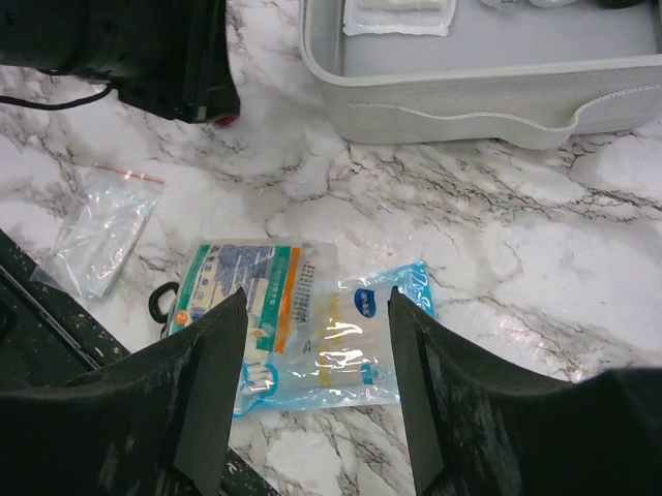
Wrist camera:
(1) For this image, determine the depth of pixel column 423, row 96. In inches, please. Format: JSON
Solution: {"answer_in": 9.9}
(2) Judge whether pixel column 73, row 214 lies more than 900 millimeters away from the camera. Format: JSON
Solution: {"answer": false}
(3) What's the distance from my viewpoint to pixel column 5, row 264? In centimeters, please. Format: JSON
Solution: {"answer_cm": 38.7}
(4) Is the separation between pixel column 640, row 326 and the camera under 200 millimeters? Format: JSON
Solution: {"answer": false}
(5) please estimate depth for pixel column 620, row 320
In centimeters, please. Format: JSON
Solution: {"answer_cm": 26.2}
